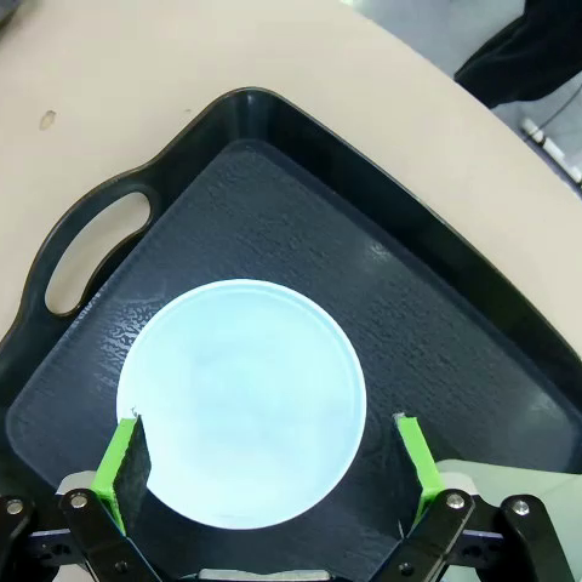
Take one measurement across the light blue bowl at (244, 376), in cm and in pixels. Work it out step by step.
Physical size ≈ 11.3 cm
Opposite edges: (195, 288), (293, 516)
Size in pixels = √((293 - 195)² + (516 - 288)²) = 248 px
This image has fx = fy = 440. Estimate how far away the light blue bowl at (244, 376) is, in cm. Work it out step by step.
Depth = focal length × physical size / size in pixels = 440 × 11.3 / 248 = 20.0 cm
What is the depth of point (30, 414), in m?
0.226
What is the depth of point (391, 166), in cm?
28.6
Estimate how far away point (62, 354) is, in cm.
23.5
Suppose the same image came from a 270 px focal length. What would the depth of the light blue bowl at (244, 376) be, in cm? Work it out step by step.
Depth = focal length × physical size / size in pixels = 270 × 11.3 / 248 = 12.3 cm
